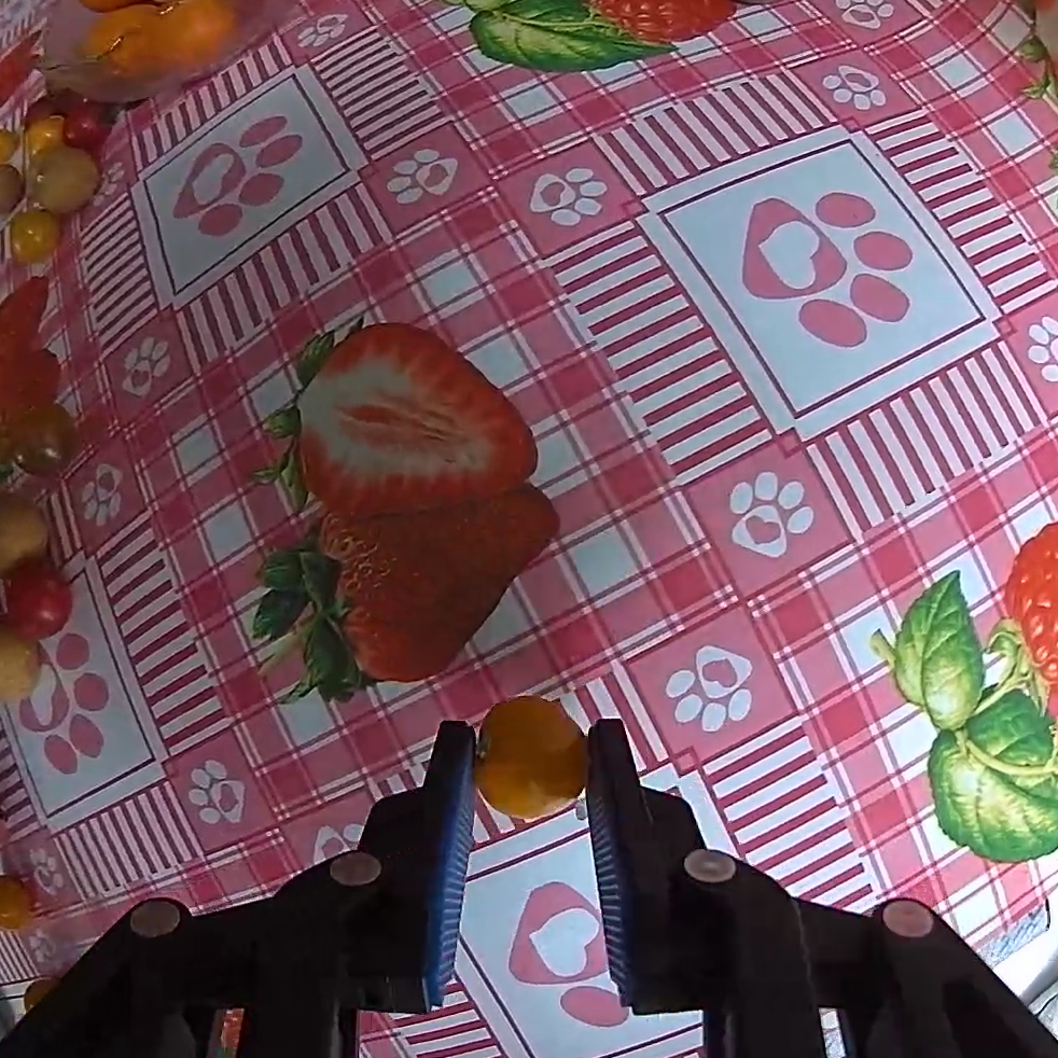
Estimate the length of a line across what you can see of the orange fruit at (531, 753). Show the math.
Actual span ≈ 2.1 cm
Endpoints: (531, 696), (531, 818)
Span in pixels = 818 − 696 = 122 px
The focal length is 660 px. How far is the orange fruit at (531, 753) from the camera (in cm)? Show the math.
Distance = focal length × actual span ÷ span in pixels = 660 × 2.1 ÷ 122 = 11.4 cm
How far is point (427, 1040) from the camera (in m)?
0.144
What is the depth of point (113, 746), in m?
0.164
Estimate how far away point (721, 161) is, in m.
0.142
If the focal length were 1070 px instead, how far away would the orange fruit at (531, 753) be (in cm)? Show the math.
Distance = focal length × actual span ÷ span in pixels = 1070 × 2.1 ÷ 122 = 18.4 cm
